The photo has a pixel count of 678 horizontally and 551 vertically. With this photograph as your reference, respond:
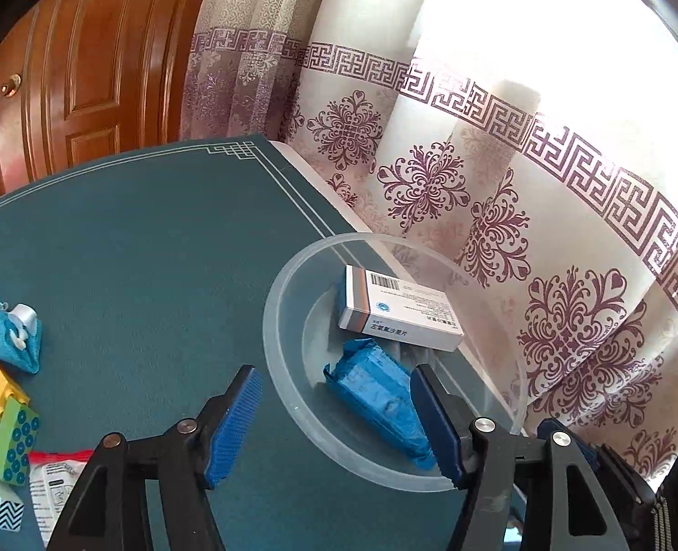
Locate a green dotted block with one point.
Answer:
[16,445]

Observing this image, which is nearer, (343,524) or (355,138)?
(343,524)

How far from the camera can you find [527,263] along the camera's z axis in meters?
0.228

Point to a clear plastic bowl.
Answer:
[281,321]

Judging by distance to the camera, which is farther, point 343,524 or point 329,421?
point 329,421

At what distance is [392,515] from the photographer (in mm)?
127

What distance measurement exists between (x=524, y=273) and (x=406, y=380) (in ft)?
0.537

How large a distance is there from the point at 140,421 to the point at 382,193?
31.7 centimetres

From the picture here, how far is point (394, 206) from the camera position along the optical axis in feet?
1.059

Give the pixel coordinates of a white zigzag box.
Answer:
[0,505]

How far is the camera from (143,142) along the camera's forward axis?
675mm

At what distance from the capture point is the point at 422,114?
0.249 m

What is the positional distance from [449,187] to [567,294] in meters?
0.210

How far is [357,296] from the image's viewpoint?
208 millimetres

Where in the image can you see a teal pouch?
(7,335)

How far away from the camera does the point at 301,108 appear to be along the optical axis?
40.8 centimetres

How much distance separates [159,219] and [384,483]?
30.2 cm

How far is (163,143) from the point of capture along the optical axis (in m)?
0.724

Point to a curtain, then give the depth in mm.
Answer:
(519, 202), 219 mm

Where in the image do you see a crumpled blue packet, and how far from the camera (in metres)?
[373,390], 0.166 metres

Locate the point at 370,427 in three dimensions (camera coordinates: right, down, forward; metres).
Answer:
(0.021, 0.101, 0.168)

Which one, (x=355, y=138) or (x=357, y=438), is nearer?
(x=357, y=438)

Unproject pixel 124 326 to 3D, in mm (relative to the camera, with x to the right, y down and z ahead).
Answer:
(-161, 35, 164)
